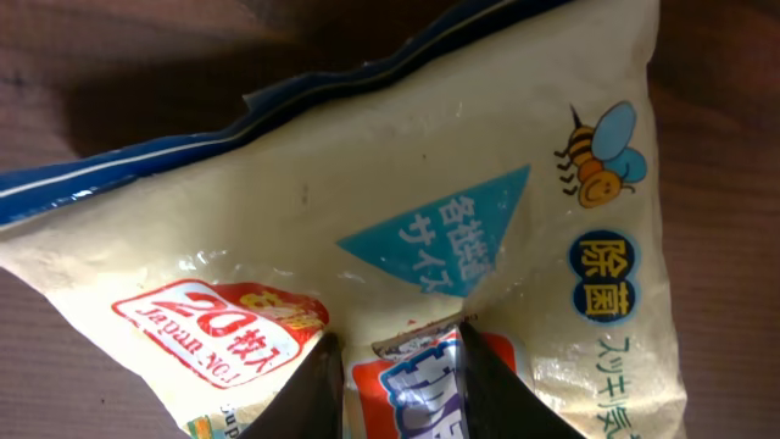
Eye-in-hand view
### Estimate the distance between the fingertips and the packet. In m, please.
Around 0.043 meters, I'd say.

